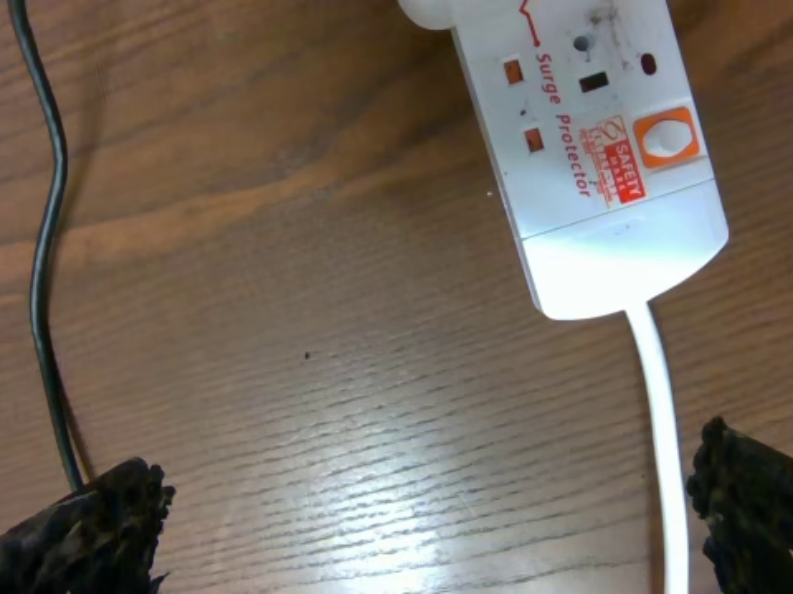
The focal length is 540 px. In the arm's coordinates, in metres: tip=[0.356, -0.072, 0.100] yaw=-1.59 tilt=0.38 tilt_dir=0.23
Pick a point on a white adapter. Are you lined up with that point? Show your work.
White adapter: pixel (574, 73)
Where the gripper would land: (436, 369)
Offset right in the image ≈ 0.043 m
Offset up in the image ≈ 0.099 m
Image right, in the arm's axes = (cos(yaw), sin(yaw)) = (cos(-1.59), sin(-1.59)) = (-0.019, -1.000)
Image up, in the arm's axes = (-sin(yaw), cos(yaw)) = (1.000, -0.019)
Move = offset right × image right + offset up × image up = 0.043 × (-0.019, -1.000) + 0.099 × (1.000, -0.019) = (0.098, -0.045) m
New position = tip + move = (0.356, -0.072) + (0.098, -0.045) = (0.454, -0.117) m
Distance to move = √(0.098² + (-0.045)²) = 0.108 m
Lined up (within 0.02 m)? 0.108 ≥ 0.02, so no
